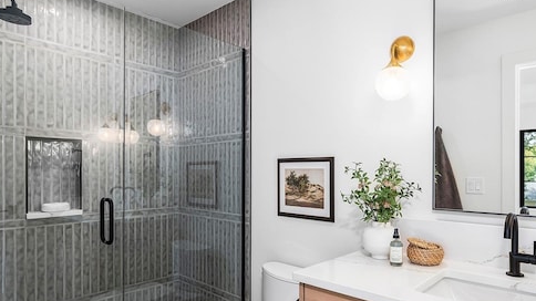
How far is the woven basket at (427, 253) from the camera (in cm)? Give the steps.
Endpoints: (406, 252), (444, 252)
True span ≈ 15.7 cm
Span in the image = 444 − 406 = 38 px
Focal length ≈ 360 px
Distance = focal length × true span / span in the image = 360 × 15.7 / 38 = 148.7 cm
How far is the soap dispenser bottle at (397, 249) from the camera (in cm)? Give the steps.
Endpoints: (396, 228), (396, 266)
True span ≈ 15.6 cm
Span in the image = 266 − 228 = 38 px
Distance = focal length × true span / span in the image = 360 × 15.6 / 38 = 147.8 cm
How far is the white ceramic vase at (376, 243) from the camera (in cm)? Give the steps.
Endpoints: (378, 222), (378, 259)
True span ≈ 16.3 cm
Span in the image = 259 − 222 = 37 px
Distance = focal length × true span / span in the image = 360 × 16.3 / 37 = 158.6 cm
